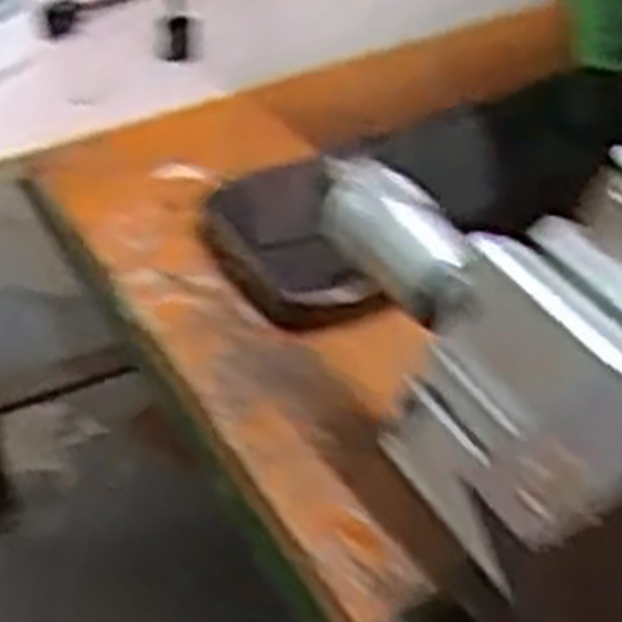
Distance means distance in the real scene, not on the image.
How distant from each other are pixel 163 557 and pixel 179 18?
80.3 centimetres

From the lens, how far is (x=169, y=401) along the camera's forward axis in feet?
1.38

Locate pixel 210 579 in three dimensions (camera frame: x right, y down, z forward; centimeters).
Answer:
(-9.1, 24.3, 126.3)

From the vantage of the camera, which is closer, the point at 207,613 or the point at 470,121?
the point at 470,121

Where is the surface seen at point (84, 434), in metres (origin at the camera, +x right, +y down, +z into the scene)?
(-0.237, 0.130, 1.439)

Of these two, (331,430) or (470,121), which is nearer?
(331,430)

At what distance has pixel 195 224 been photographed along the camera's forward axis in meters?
0.46

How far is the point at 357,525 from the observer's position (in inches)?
13.80

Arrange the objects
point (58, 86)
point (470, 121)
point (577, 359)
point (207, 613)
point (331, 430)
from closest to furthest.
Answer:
point (577, 359) < point (331, 430) < point (470, 121) < point (58, 86) < point (207, 613)

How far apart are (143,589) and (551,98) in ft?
2.88

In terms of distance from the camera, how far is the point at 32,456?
1.44 meters

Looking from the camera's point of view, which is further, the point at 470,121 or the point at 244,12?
the point at 244,12

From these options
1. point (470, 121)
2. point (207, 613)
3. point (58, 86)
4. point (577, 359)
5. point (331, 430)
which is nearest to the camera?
point (577, 359)

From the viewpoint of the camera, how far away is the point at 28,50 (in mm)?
584

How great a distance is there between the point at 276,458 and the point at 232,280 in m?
0.09

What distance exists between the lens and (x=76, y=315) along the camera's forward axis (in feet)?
4.16

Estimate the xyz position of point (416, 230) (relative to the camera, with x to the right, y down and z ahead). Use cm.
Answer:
(2.5, -1.9, 33.1)

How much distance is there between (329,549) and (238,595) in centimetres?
92.0

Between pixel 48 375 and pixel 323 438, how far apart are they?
0.96m

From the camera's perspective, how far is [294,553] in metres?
0.35

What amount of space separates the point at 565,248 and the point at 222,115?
264mm

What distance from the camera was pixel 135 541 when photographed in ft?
4.29

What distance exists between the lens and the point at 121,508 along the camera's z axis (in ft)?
4.42
